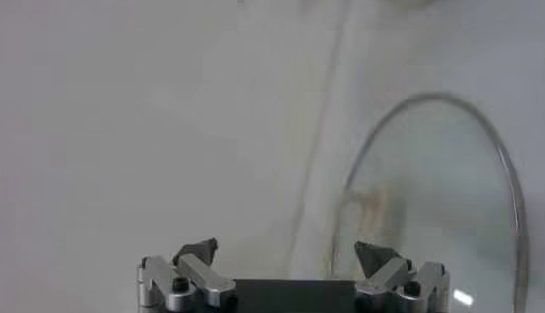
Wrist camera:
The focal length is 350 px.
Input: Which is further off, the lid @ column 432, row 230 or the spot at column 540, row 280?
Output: The lid @ column 432, row 230 is further away.
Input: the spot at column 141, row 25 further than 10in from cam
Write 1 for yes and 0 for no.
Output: 1
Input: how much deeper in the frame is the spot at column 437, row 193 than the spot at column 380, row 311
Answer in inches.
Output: 5.6in.
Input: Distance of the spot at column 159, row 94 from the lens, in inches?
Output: The depth is 24.6in.
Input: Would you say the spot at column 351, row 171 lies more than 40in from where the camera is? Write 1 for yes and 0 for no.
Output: 0
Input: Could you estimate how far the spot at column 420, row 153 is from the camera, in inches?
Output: About 12.7in.
